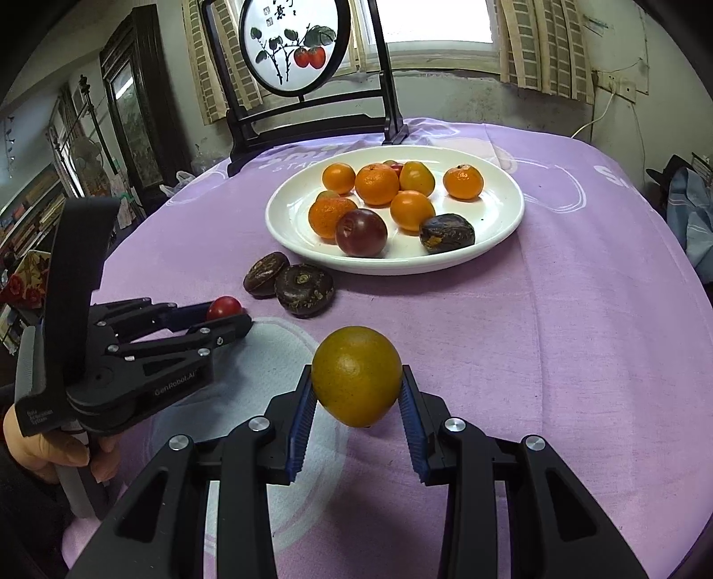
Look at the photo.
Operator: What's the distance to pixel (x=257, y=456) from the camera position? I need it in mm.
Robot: Looking through the camera, pixel (x=257, y=456) is about 62 mm away.
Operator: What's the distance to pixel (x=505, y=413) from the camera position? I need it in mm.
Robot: Looking through the camera, pixel (x=505, y=413) is about 125 mm away.
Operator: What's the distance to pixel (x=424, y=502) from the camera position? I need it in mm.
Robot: Looking through the camera, pixel (x=424, y=502) is about 104 mm away.
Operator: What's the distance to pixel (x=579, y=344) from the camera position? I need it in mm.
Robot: Looking through the camera, pixel (x=579, y=344) is about 136 mm away.
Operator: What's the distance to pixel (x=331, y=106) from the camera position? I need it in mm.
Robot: Looking through the camera, pixel (x=331, y=106) is about 932 mm away.
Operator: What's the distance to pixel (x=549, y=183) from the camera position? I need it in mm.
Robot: Looking through the camera, pixel (x=549, y=183) is about 260 mm away.
